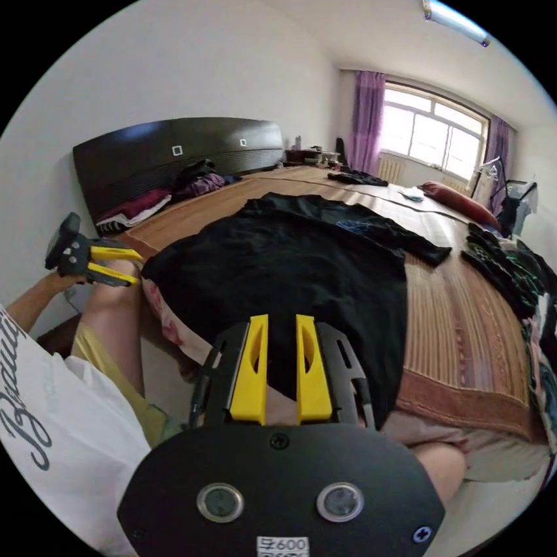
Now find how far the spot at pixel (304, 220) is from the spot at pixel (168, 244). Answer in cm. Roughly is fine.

52

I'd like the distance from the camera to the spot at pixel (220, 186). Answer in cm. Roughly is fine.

124

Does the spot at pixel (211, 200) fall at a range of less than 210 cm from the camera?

yes

